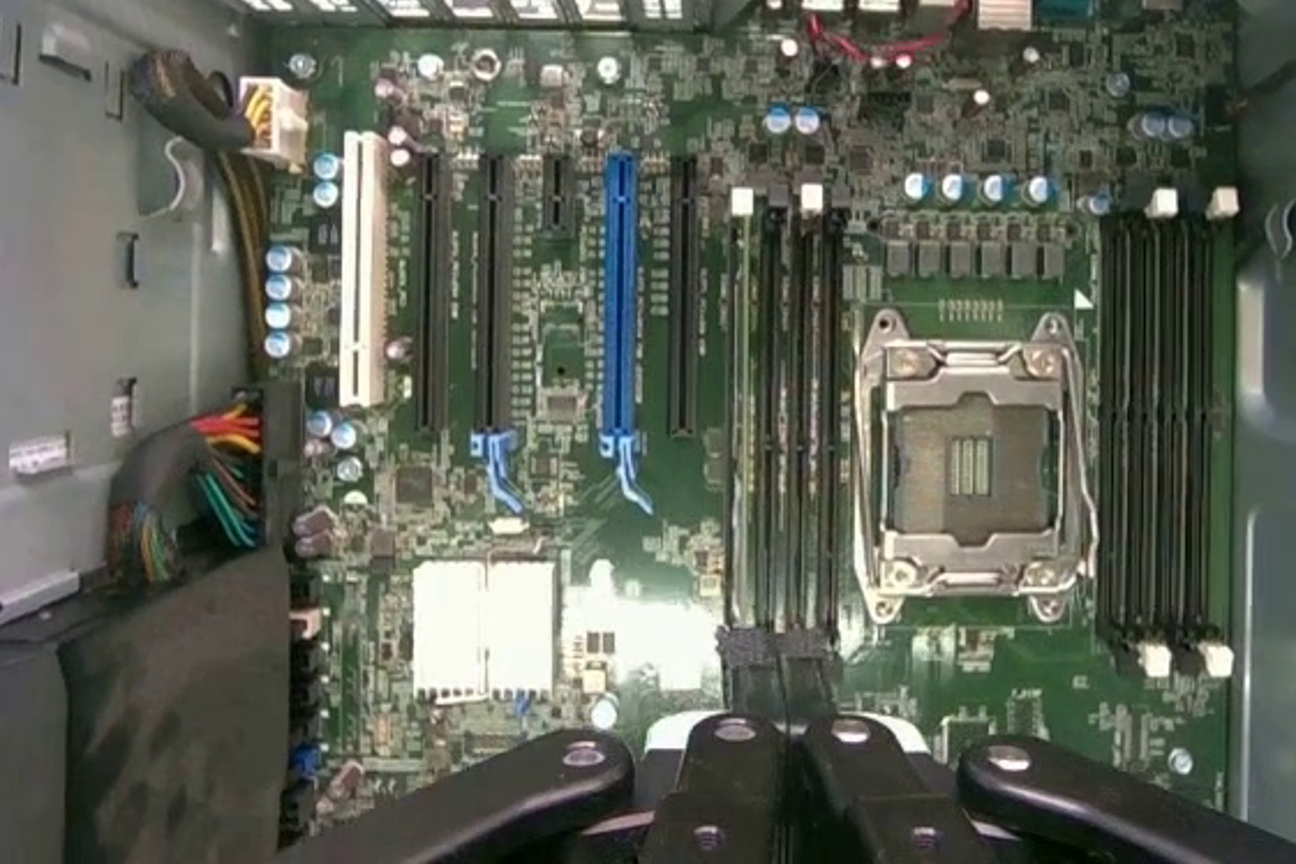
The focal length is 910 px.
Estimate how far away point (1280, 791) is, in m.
0.285
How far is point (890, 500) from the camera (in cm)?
30.3
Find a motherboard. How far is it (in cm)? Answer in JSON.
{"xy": [687, 338], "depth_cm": 30.2}
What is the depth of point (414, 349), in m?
0.297
